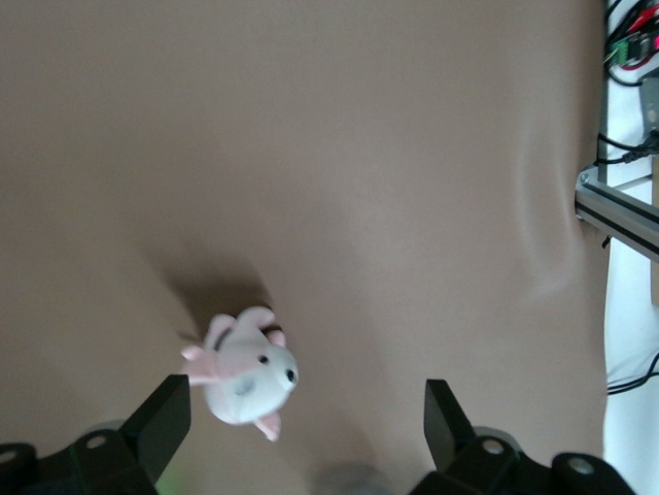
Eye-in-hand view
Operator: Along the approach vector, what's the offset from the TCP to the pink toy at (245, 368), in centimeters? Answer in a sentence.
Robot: The approach-axis offset between the TCP and the pink toy at (245, 368) is 27.9 centimeters.
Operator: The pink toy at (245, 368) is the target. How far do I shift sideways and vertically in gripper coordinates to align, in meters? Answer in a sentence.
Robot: The in-plane displacement from the gripper axis to the pink toy at (245, 368) amounts to 0.088 meters to the left and 0.094 meters down.
